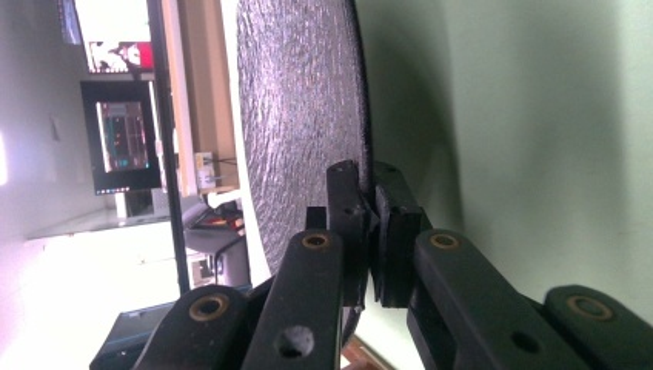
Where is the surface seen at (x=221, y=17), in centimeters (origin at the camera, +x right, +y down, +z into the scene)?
(-53.3, -84.8, 168.7)

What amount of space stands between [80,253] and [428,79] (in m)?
4.754

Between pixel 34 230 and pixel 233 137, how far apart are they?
345.6 centimetres

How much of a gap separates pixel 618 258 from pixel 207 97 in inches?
68.88

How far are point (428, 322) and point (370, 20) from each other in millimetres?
156

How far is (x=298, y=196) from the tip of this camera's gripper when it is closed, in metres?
0.097

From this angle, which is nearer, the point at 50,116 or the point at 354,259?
the point at 354,259

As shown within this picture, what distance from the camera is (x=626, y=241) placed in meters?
0.089

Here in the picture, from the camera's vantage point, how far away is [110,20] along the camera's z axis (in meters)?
1.769

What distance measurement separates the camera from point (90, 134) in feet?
5.864

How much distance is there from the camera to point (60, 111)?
375.0cm

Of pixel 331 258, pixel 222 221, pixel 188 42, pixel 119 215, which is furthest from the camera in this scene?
pixel 119 215

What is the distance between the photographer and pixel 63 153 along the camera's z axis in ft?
12.340

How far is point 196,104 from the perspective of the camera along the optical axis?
1.622 meters

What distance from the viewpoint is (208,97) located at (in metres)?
1.647

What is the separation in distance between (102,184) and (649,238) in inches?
85.24

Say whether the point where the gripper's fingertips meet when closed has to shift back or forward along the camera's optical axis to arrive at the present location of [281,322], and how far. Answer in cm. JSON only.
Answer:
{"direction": "back", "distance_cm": 5.8}

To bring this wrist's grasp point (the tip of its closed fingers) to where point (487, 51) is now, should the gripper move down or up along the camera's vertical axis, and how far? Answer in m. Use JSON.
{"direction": "up", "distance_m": 0.049}

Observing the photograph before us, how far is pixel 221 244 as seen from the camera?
11.212 ft

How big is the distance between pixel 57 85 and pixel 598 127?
16.165ft

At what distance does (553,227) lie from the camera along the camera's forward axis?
0.347 feet

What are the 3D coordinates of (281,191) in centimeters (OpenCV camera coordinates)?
(-3.1, 0.5, 22.9)

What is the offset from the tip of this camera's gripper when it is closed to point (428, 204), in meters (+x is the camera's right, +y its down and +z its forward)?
(0.038, 0.007, 0.044)

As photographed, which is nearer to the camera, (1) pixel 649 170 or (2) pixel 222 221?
(1) pixel 649 170

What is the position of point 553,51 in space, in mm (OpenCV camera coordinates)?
(68, -40, 100)

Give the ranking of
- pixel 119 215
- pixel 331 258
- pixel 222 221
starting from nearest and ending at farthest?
pixel 331 258 → pixel 222 221 → pixel 119 215

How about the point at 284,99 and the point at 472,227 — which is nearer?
the point at 472,227
